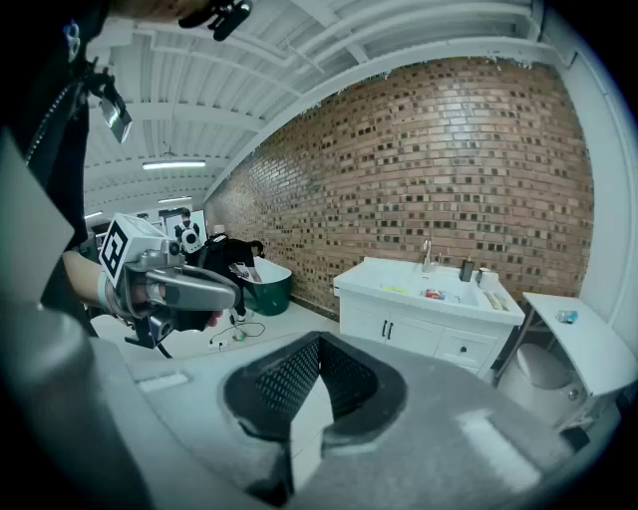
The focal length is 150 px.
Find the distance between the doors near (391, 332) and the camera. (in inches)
30.6

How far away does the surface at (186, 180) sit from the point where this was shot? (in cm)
304.7

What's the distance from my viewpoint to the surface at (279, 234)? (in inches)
77.8

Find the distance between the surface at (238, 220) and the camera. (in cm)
276.3

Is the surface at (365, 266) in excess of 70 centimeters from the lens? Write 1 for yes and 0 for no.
1

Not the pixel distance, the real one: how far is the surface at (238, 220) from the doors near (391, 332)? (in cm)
307.3

